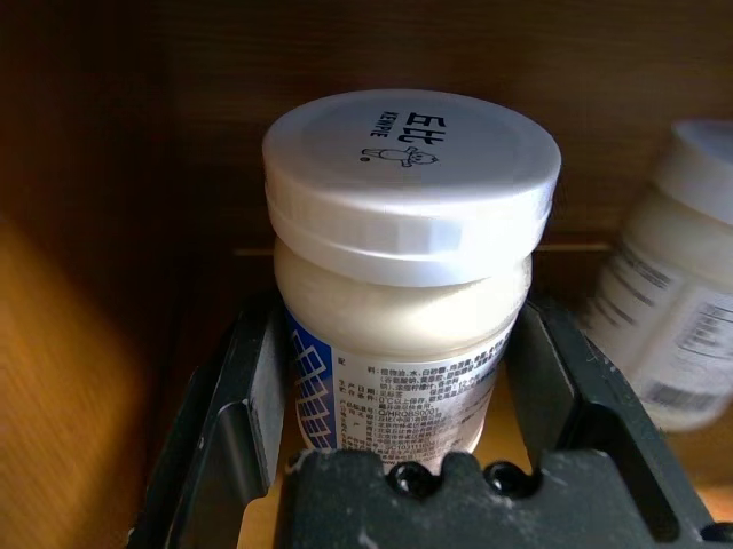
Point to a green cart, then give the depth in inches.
Green cart not found.

